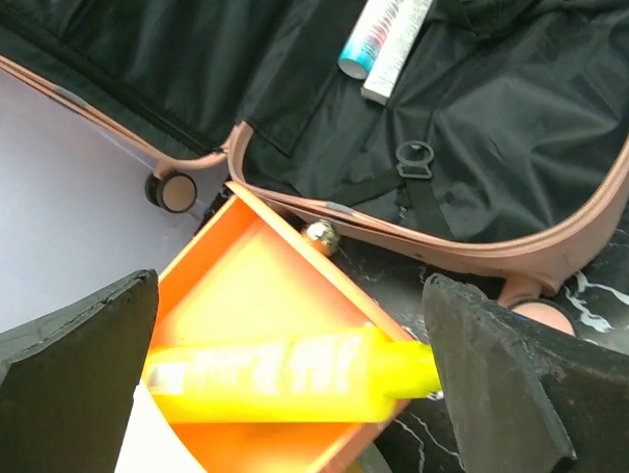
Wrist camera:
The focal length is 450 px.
How should I move, left or right, to get my gripper in line with the yellow bottle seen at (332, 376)?
Answer: right
Would the orange box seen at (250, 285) remain out ahead of the end effector after it moves 16 centimeters forward?
Answer: No.
What depth does the camera see the yellow bottle at? Give it in cm. Just the number.
Answer: 19.7
Which way is the orange box, left or right of the gripper jaws?
Answer: left
